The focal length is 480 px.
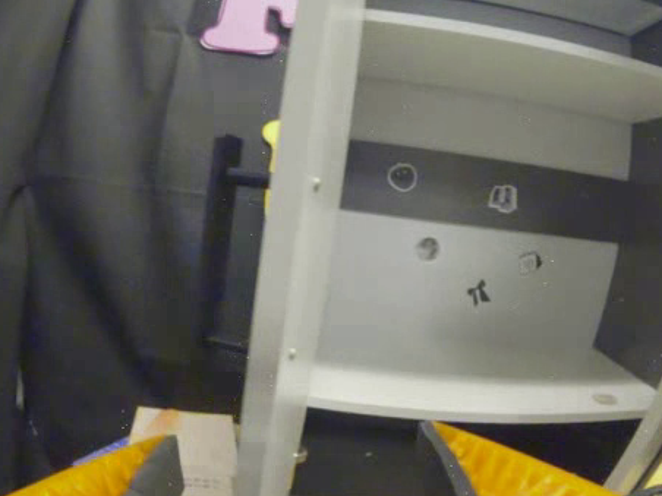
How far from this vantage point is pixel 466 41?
477mm

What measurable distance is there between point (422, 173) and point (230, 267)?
450 millimetres

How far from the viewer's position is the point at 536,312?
759 mm

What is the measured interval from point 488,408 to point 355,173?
0.45 metres

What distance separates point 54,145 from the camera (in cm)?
84.6

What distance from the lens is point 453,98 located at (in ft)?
2.31

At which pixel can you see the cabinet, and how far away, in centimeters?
[504,109], 70.1 centimeters

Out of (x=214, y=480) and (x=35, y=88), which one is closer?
(x=214, y=480)

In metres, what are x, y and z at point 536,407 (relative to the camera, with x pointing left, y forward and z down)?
(-0.255, 0.508, 0.226)

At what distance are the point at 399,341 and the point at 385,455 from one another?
0.723 feet

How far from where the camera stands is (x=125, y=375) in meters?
0.92

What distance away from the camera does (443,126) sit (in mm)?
714

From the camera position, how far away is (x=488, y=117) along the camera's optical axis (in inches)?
27.81

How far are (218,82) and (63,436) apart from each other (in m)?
1.01

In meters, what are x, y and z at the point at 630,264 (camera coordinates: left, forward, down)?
(-0.505, 0.673, 0.044)

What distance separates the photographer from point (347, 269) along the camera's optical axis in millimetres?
764

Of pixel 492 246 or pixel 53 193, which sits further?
pixel 53 193

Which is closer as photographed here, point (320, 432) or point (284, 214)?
point (284, 214)
